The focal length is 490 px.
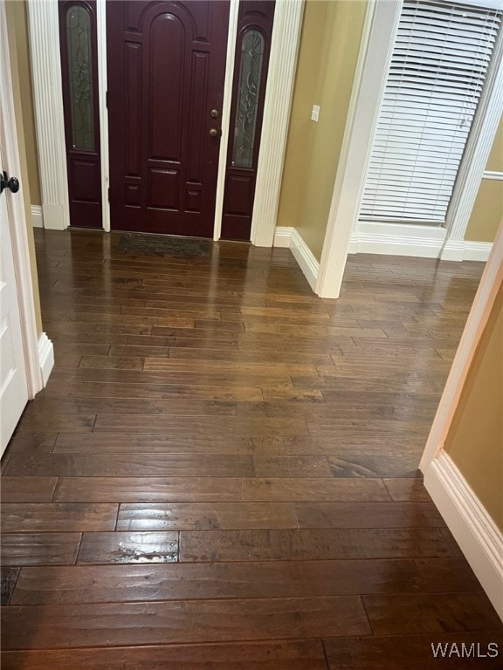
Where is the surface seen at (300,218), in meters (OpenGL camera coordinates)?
(0.42, 0.98, -4.12)

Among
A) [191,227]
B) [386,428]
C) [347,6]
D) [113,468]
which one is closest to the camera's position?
[113,468]

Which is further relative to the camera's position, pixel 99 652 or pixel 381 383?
pixel 381 383

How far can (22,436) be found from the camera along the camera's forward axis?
6.00ft

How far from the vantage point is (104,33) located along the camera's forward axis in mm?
3611

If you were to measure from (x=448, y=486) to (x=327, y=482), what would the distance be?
412 millimetres

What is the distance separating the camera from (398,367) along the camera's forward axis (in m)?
2.61

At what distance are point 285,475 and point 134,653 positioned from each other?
777 millimetres

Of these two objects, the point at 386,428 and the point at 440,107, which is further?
the point at 440,107

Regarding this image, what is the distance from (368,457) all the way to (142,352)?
123 centimetres

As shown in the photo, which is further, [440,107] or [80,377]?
[440,107]

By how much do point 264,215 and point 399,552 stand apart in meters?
3.22

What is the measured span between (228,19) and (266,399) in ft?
9.81

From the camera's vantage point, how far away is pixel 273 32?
3660 millimetres

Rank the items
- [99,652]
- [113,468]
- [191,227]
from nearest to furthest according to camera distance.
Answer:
[99,652], [113,468], [191,227]

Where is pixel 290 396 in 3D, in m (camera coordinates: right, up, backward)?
(0.18, -0.29, -2.27)

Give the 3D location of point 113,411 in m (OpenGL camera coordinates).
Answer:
(-0.57, -0.32, -2.04)

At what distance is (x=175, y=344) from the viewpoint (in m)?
2.61

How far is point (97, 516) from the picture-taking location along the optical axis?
154cm

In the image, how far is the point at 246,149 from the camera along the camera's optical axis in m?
4.08

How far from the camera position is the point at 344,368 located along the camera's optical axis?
8.38ft

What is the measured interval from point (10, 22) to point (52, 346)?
1306mm

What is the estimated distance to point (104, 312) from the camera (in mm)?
2842
